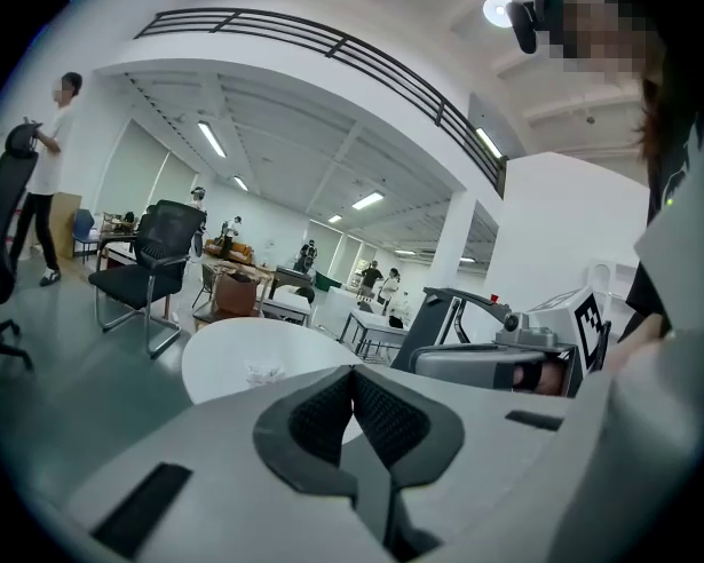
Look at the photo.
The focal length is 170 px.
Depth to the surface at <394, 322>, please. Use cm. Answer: ~204 cm
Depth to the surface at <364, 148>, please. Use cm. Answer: ~210 cm
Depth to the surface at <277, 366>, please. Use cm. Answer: ~26 cm
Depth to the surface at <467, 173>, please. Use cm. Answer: ~177 cm
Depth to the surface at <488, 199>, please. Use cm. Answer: ~201 cm
